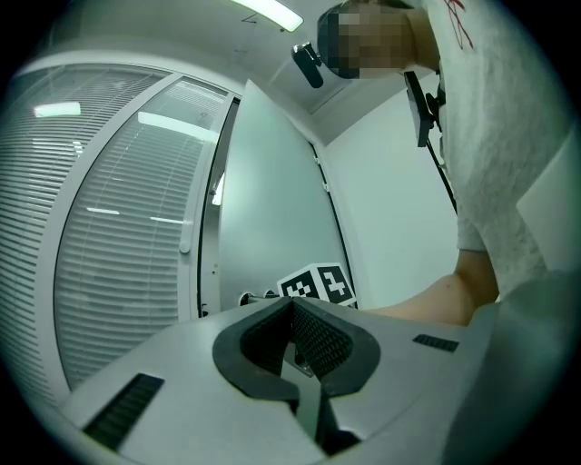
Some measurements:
**What depth does the camera see the spot at pixel (279, 114) at?
[A] 145 cm [B] 100 cm [C] 305 cm [D] 211 cm**
[B] 100 cm

**i need the depth for the spot at pixel (211, 177)
[A] 46 cm [B] 11 cm [C] 5 cm [D] 22 cm**
[A] 46 cm

**Is the spot at pixel (369, 252) in excess of 70 cm from the lens?
[A] No [B] Yes**
[B] Yes

**For this image, determine the depth of the spot at pixel (359, 217).
[A] 170 cm [B] 105 cm**
[B] 105 cm

**Checking: how far is the spot at pixel (317, 183) from my camera right now?
[A] 97 cm [B] 56 cm**
[A] 97 cm

**How much distance separates the camera from the spot at pixel (271, 164)?
[A] 71 cm [B] 34 cm**
[A] 71 cm

**Give me the direct distance from the spot at pixel (271, 164) to the spot at pixel (279, 114).
[A] 299 cm [B] 73 cm [C] 604 cm [D] 148 cm**
[B] 73 cm

**So how far away from us is the spot at pixel (290, 224) in this picture?
[A] 34 cm [B] 18 cm [C] 65 cm [D] 9 cm**
[C] 65 cm

